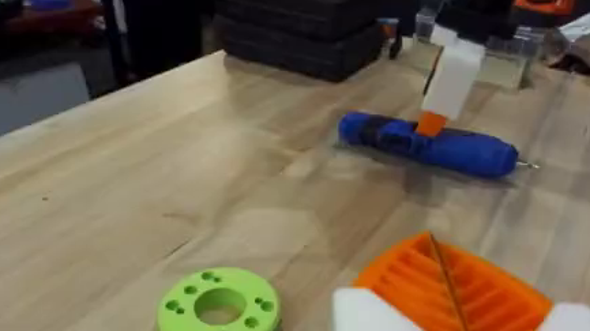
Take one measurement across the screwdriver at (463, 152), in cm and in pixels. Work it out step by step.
Real size ~ 23.9 cm
Endpoints: (340, 127), (537, 167)
Size in the image = sqrt((537 - 340)**2 + (167 - 127)**2) = 201 px
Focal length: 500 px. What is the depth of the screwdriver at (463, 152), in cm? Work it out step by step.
Distance = focal length * real size / size in the image = 500 * 23.9 / 201 = 59.5 cm
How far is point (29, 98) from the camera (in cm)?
145.5
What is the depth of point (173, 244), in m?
0.452
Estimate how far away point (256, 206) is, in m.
0.506
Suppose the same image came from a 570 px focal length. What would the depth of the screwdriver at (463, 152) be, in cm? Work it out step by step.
Distance = focal length * real size / size in the image = 570 * 23.9 / 201 = 67.8 cm
